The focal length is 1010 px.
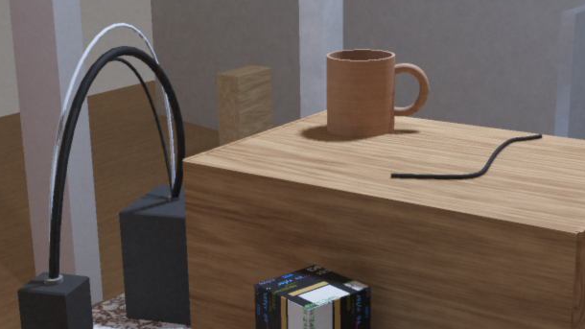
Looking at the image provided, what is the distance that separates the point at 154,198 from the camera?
4.310ft

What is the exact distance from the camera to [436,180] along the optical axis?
36.24 inches

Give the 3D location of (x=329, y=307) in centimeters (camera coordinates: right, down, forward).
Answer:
(3.1, 11.9, 83.9)

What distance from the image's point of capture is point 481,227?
0.82m

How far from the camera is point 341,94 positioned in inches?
42.38

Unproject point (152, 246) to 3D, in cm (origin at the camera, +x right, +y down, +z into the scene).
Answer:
(-17.6, 10.3, 126.2)

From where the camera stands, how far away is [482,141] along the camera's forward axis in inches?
41.53

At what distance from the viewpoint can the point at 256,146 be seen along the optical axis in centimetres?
105.3

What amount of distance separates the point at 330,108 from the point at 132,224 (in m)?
0.32

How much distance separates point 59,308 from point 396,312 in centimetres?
34.0

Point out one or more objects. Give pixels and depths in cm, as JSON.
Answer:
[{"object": "mug", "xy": [366, 92], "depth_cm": 106.9}]

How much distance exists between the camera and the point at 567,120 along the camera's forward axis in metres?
2.56

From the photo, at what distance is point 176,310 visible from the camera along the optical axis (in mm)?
1276
